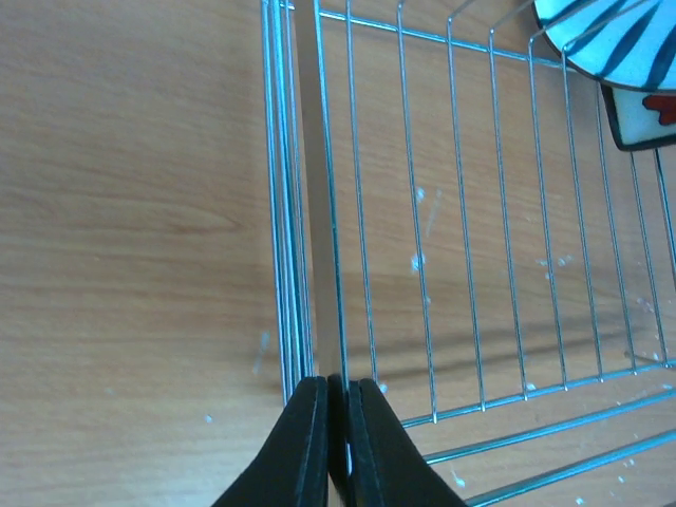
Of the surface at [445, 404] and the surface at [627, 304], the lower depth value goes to the surface at [445, 404].
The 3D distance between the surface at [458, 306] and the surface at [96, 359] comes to eighteen centimetres.
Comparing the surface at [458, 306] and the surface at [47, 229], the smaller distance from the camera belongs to the surface at [47, 229].
